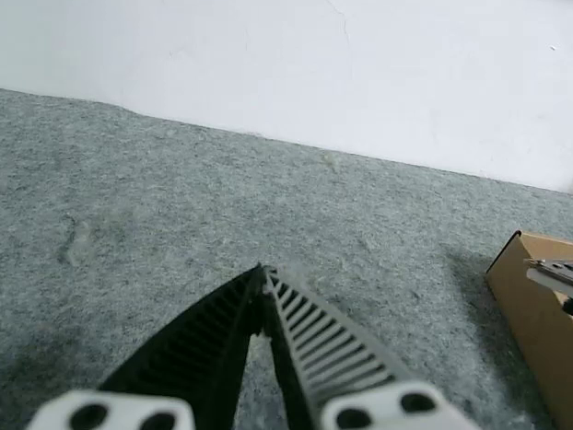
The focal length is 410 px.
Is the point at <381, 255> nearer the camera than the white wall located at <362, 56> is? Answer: Yes
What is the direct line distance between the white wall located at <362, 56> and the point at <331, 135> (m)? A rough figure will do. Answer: Roughly 0.09 m
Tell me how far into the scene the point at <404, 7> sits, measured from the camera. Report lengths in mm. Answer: Roughly 382 mm
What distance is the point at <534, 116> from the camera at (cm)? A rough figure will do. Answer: Roughly 45 cm
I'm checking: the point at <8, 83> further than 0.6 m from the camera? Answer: No
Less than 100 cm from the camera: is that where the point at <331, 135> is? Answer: Yes
